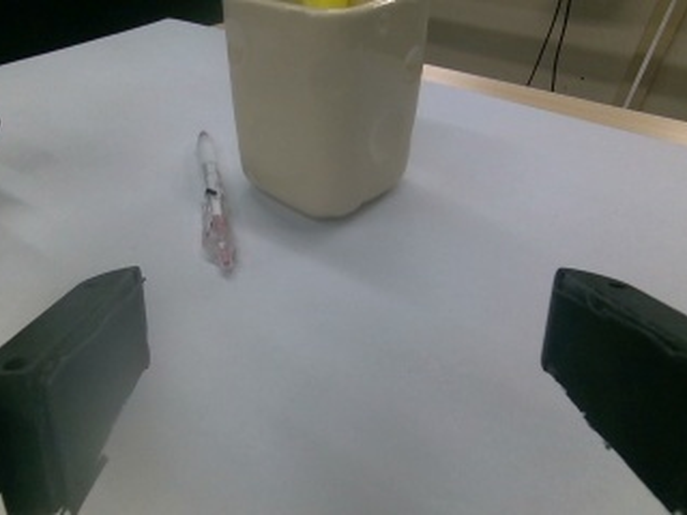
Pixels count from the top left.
<question>Measure how far the spot at (x=290, y=307) and the cup located at (x=327, y=101) are from each other.</question>
<answer>Somewhere around 0.093 m.</answer>
<question>How far into the scene is the cup located at (x=327, y=101), counting from the camera?</question>
<answer>Maybe 0.206 m.</answer>
<question>What is the distance between the camera and the spot at (x=424, y=219)?</question>
<answer>Its depth is about 0.262 m.</answer>
<question>Looking at this photo, what's the depth of the spot at (x=181, y=389)?</question>
<answer>Around 0.173 m.</answer>
